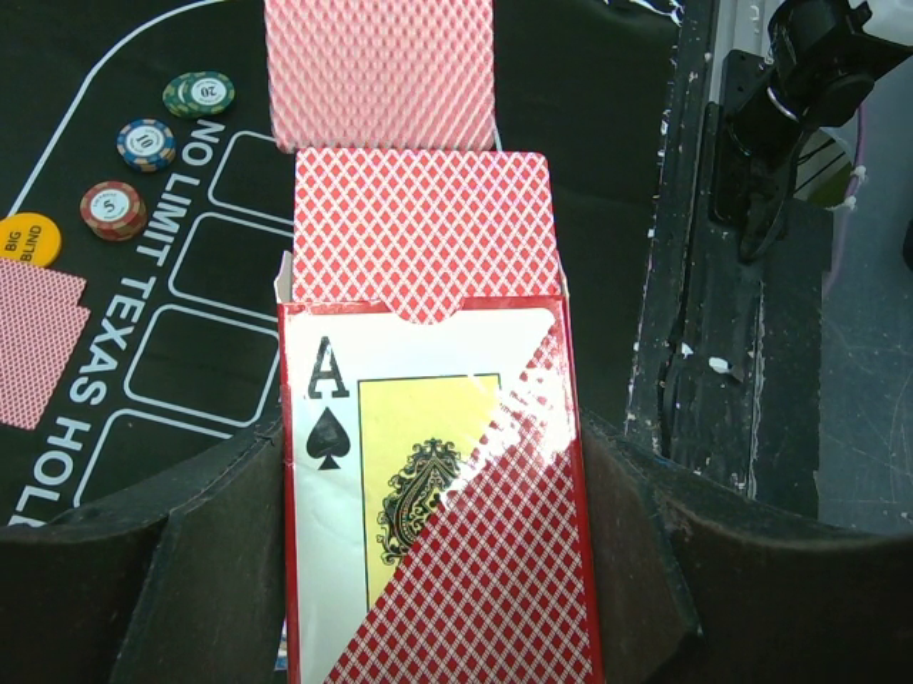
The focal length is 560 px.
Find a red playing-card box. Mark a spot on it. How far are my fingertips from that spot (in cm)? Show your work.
Where the fingertips would meet: at (438, 414), depth ≈ 14.9 cm
Red playing-card box: at (425, 328), depth ≈ 12.4 cm
Ahead = object depth - fingertip depth = 12.4 - 14.9 = -2.5 cm
Right of the fingertips ≈ -0.3 cm
Down from the fingertips ≈ -2.2 cm
Distance = sqrt(ahead^2 + right^2 + down^2) = sqrt((-2.5)^2 + (-0.3)^2 + (-2.2)^2) = 3.3 cm
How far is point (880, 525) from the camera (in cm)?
42.0
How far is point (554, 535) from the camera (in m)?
0.039
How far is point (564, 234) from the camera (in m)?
0.461
